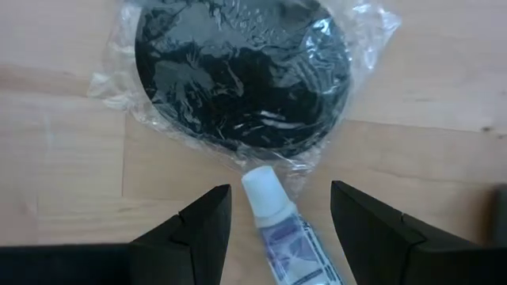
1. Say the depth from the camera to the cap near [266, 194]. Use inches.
4.4
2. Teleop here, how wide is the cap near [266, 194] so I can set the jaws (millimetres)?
16
